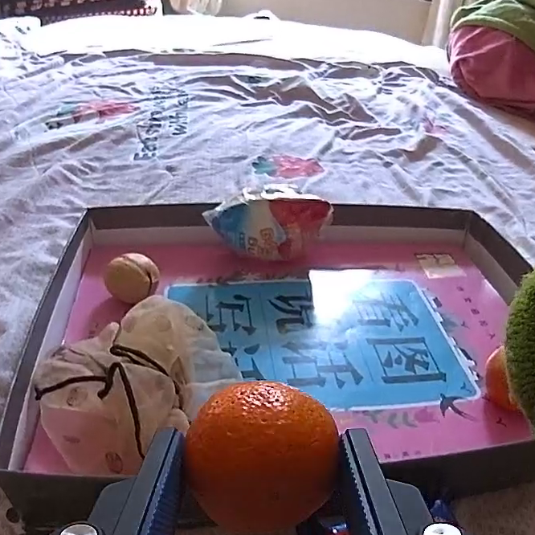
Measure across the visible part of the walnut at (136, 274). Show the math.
Physical size ~ 3.3 cm
Edge pixels: (107, 290), (156, 265)
Size in pixels = sqrt((156 - 107)**2 + (290 - 265)**2) = 55 px
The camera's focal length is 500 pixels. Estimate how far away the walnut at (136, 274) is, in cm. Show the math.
Depth = focal length * physical size / size in pixels = 500 * 3.3 / 55 = 30.0 cm
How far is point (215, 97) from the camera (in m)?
0.631
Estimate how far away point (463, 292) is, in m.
0.322
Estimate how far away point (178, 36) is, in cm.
106.0
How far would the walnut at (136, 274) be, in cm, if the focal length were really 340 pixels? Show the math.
Depth = focal length * physical size / size in pixels = 340 * 3.3 / 55 = 20.4 cm
